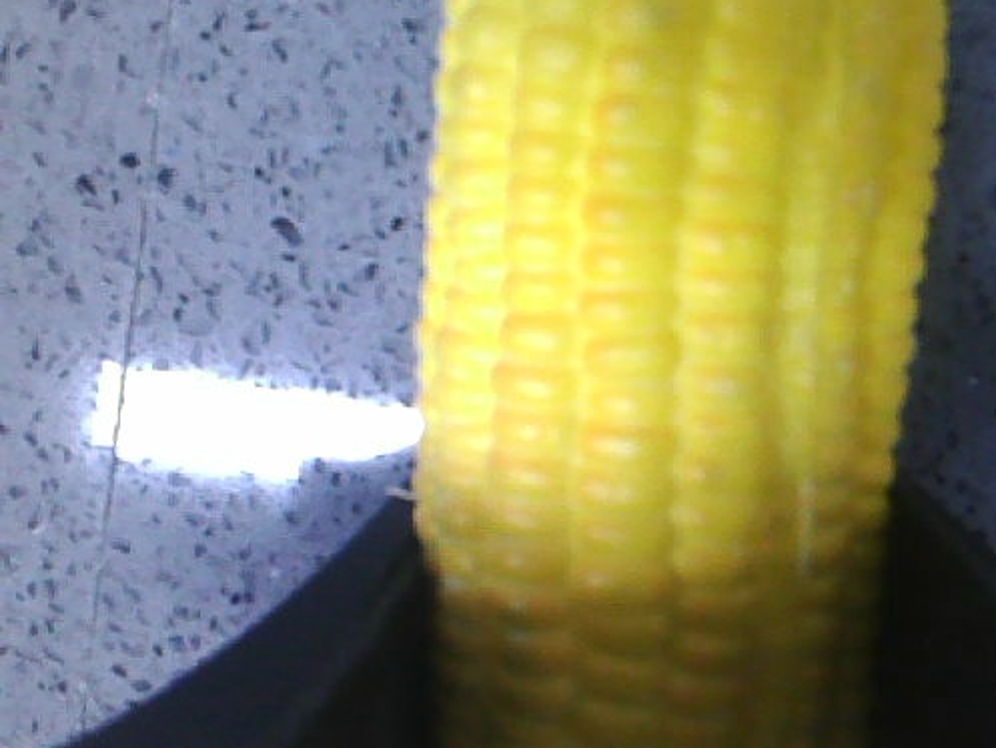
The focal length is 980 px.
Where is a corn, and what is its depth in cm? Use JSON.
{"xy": [692, 45], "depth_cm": 8.3}
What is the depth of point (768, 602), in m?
0.085
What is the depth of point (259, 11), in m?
0.130
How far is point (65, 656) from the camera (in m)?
0.134
